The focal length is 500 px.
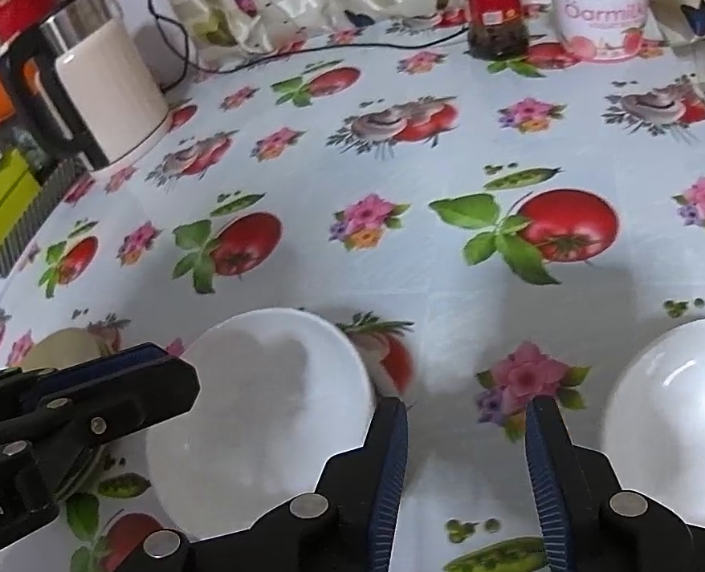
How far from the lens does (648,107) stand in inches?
13.43

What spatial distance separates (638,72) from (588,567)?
46.2 centimetres

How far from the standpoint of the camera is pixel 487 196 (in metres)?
0.33

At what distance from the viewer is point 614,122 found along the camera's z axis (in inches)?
13.44

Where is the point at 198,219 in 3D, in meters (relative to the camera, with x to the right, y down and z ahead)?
(-0.145, -0.060, 0.442)

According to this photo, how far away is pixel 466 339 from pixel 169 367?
0.17 metres

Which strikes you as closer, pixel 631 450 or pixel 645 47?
pixel 631 450

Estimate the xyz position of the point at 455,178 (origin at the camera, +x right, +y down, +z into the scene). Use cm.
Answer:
(7.5, -8.0, 35.6)

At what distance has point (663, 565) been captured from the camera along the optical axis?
0.173 ft

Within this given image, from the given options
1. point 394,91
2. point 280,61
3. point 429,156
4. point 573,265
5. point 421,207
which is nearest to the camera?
point 573,265

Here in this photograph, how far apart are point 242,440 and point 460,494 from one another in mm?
107

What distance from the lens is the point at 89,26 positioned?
49.6 centimetres

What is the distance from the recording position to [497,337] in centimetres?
26.2

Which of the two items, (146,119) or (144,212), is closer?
(144,212)

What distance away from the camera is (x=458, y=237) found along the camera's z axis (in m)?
0.32

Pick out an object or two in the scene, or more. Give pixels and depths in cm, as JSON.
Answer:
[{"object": "white yoghurt tub", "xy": [603, 6], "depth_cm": 35.2}, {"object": "tomato-and-flower print tablecloth table", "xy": [430, 155], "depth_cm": 38.4}]

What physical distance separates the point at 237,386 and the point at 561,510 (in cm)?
18.6

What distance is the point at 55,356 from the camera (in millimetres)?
358
